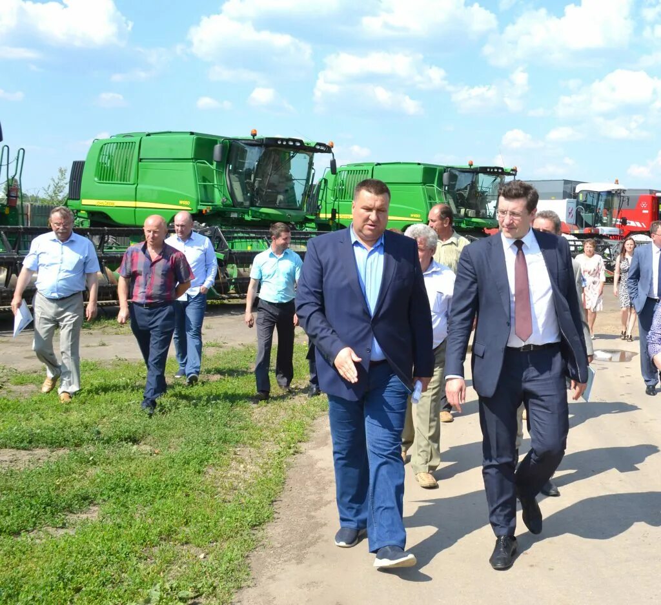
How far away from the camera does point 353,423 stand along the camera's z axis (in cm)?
459

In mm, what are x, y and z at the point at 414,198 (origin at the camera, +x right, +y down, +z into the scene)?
(2455, -3029, 23781)

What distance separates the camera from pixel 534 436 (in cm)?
452

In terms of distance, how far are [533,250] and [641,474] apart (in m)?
2.52

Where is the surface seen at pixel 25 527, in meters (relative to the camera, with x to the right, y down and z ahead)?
(-1.83, 1.34, 4.88)

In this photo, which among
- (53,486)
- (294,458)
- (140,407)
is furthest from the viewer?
(140,407)

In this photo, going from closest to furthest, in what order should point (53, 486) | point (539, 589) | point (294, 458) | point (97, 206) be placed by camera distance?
point (539, 589), point (53, 486), point (294, 458), point (97, 206)

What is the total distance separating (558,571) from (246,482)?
242 cm

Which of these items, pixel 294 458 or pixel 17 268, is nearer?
pixel 294 458

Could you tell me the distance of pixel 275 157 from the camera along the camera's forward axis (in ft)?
64.5

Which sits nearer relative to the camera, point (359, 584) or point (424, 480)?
point (359, 584)

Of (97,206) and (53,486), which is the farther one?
(97,206)

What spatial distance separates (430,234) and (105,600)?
337 cm

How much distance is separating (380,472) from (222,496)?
1.60 metres

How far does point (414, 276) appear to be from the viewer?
4.60 m

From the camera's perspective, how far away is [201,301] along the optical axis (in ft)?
31.8

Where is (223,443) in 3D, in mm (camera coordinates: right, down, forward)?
(-900, 1184, 6836)

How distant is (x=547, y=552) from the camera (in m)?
4.60

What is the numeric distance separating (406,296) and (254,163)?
49.8 ft

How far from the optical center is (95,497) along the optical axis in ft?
17.9

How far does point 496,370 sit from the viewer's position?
14.5 feet

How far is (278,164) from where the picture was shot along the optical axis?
19.8 metres

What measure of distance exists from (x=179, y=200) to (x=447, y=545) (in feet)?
50.0
